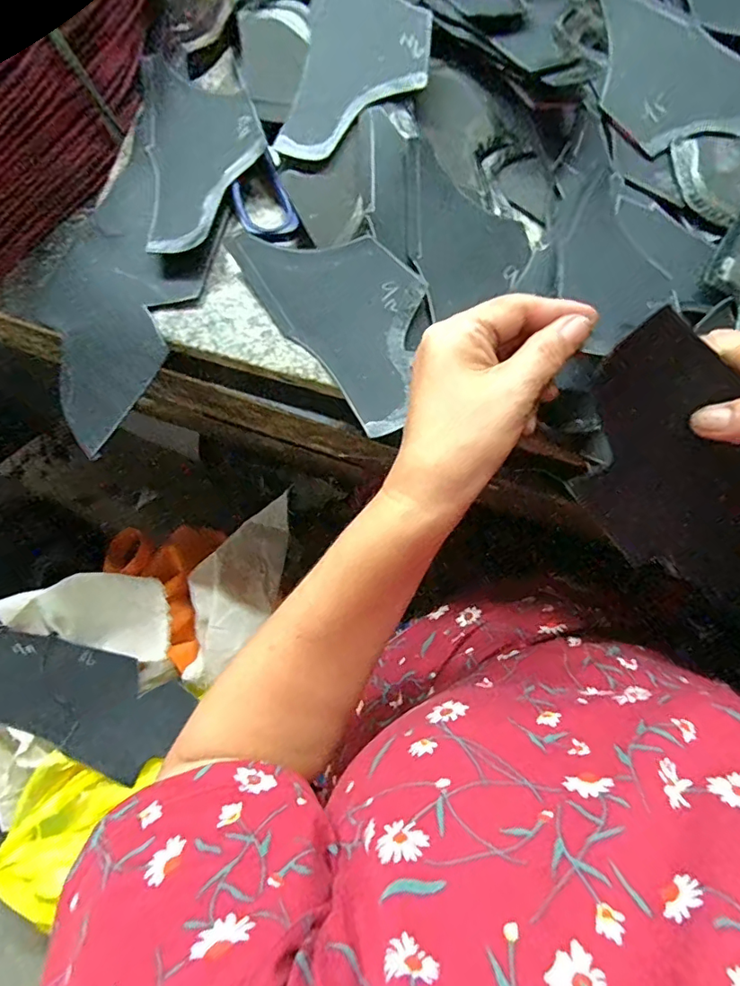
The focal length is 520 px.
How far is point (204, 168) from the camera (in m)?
0.334
